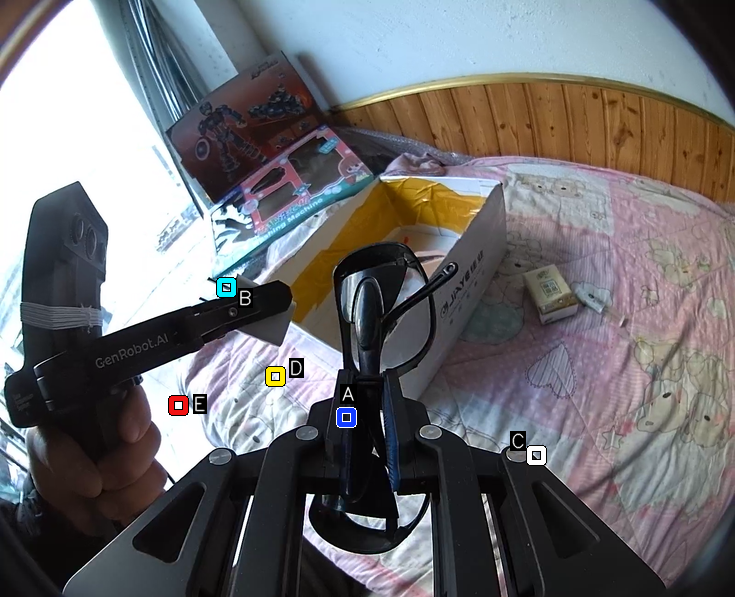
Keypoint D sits 16.3 in from the camera.
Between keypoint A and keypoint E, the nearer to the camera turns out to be keypoint A.
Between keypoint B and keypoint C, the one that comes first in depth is keypoint C.
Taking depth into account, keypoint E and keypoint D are 77.8 in apart.
